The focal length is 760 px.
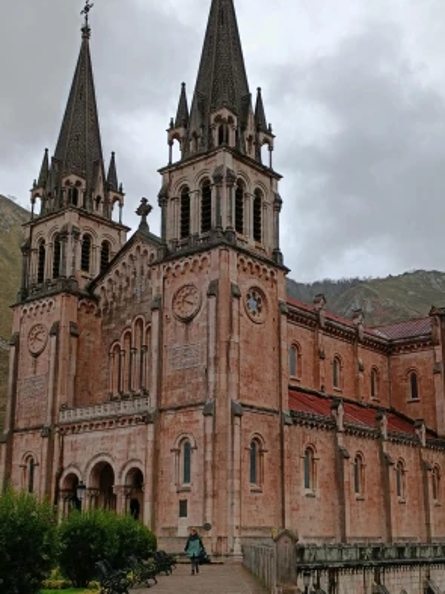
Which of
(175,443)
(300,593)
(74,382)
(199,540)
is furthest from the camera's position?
(74,382)

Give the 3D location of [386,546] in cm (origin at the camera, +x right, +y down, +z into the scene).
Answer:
(630, 957, 2817)

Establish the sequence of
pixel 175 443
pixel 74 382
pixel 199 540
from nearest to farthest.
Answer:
pixel 199 540
pixel 175 443
pixel 74 382

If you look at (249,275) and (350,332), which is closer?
(249,275)

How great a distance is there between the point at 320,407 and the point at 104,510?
2027 centimetres

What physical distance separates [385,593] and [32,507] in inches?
631

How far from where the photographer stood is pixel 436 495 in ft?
151

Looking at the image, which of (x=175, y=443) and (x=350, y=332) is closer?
(x=175, y=443)

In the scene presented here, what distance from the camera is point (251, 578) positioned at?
982 inches

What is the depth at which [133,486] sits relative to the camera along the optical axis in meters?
37.5

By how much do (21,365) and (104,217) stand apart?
1052 centimetres

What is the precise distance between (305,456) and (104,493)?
11.1 meters

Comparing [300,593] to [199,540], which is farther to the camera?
[199,540]

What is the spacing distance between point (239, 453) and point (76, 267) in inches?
688

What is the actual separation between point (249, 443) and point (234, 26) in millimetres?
25064

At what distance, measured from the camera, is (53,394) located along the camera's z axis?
42.2 m

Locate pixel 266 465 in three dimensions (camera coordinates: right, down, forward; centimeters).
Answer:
(206, 793, 3511)

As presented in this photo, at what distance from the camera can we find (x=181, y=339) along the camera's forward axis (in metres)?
37.3

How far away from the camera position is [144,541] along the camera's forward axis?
983 inches

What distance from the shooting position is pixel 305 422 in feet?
123

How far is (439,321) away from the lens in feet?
168

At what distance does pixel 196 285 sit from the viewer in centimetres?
3780

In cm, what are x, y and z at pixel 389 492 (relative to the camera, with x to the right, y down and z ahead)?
(928, 1083, 4091)
